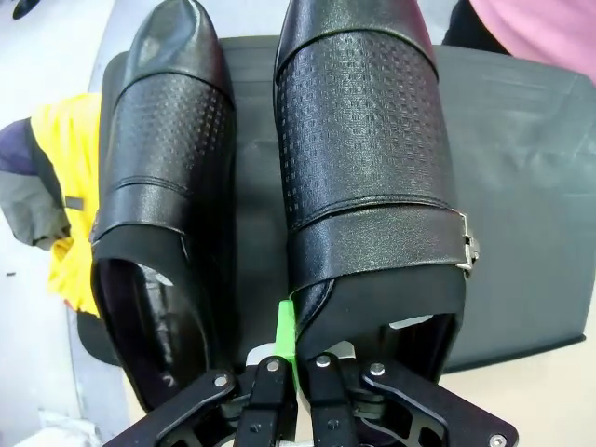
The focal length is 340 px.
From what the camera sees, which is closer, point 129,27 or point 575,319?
point 575,319

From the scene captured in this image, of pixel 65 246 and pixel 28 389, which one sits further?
pixel 28 389

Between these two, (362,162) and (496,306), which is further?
(496,306)

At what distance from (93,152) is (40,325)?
4.384 feet

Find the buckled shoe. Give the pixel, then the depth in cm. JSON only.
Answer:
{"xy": [363, 158], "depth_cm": 11.4}

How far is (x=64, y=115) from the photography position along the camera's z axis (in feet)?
1.637

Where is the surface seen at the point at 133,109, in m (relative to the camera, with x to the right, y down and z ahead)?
(-0.097, -0.069, 0.172)

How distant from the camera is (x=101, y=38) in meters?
1.363

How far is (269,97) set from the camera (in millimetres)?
215

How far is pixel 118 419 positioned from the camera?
1.223 m

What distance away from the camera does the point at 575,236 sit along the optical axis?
0.742 feet

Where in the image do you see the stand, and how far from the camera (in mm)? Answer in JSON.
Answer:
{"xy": [521, 186], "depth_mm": 222}

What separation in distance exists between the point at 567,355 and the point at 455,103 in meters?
0.333

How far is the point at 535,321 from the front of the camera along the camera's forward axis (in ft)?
0.785

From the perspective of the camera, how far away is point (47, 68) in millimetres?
1370

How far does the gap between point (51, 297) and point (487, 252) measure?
1720 mm

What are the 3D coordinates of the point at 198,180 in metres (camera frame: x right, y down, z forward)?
(-0.052, -0.025, 0.168)

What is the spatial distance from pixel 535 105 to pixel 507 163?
0.058m

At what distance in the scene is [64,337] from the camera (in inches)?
49.98
